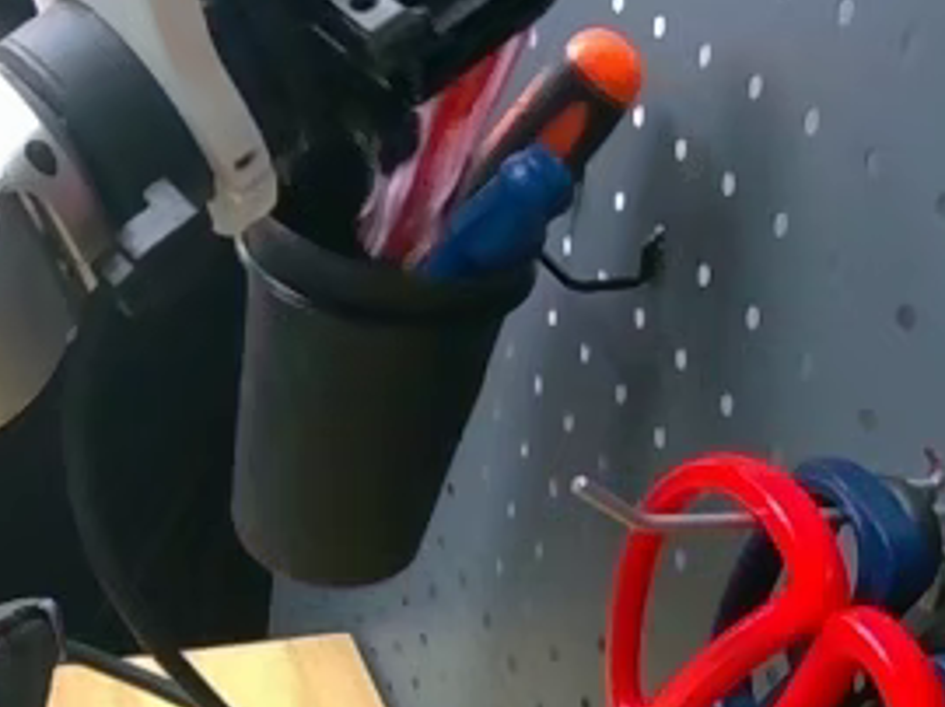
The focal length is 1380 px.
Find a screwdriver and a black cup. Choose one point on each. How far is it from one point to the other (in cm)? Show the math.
Screwdriver: at (575, 103), depth: about 33.6 cm
Black cup: at (365, 355), depth: about 34.7 cm
Offset across the image: about 8.0 cm
Depth offset = 34.7 - 33.6 = 1.1 cm
Total distance = sqrt(offset across the image^2 + depth offset^2) = sqrt(8.0^2 + 1.1^2) = 8.1 cm
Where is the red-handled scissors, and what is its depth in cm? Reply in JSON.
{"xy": [845, 642], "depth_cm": 22.4}
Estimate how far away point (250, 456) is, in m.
0.389
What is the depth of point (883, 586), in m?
0.234
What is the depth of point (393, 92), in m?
0.275
